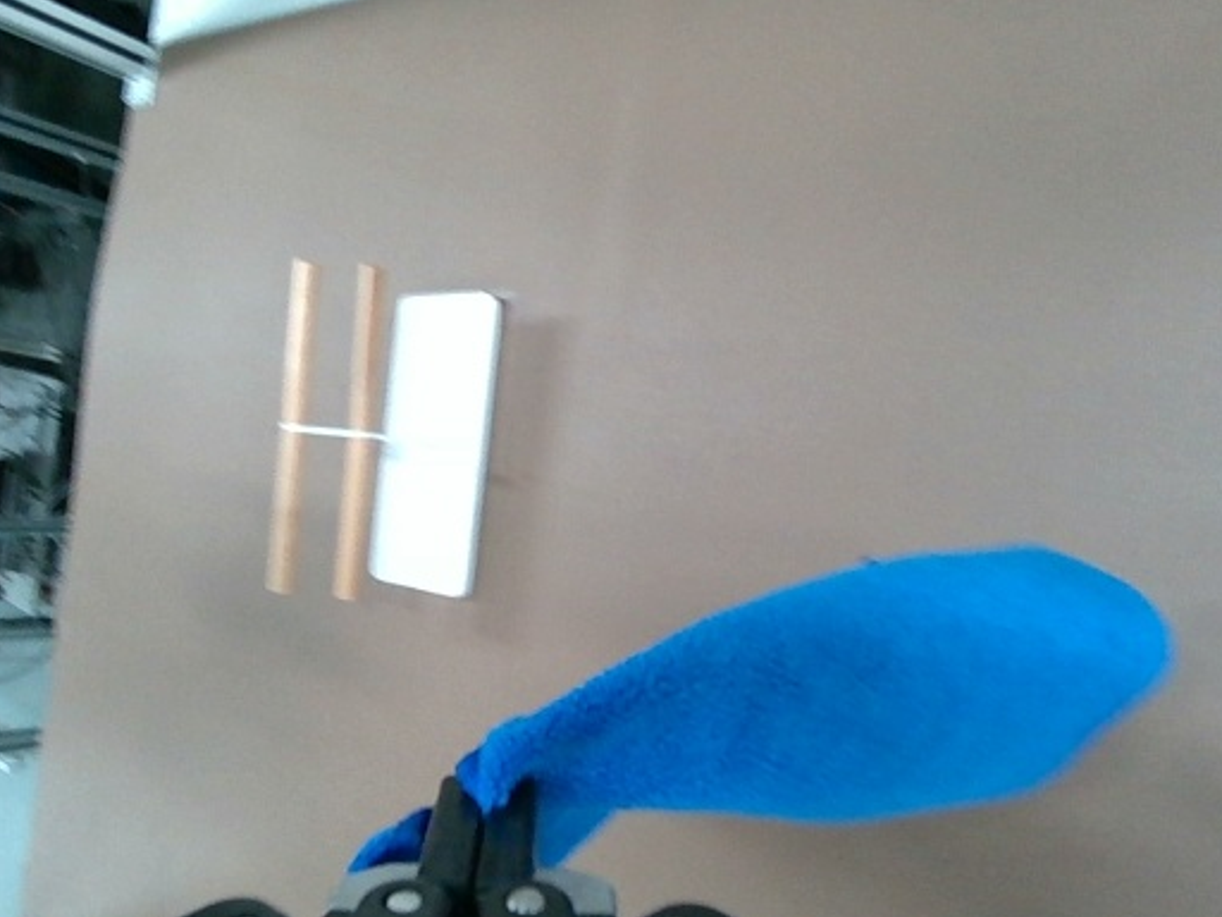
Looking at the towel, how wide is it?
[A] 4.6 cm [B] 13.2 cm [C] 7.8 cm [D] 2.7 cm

A

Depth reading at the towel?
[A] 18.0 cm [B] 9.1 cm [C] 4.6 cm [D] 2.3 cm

A

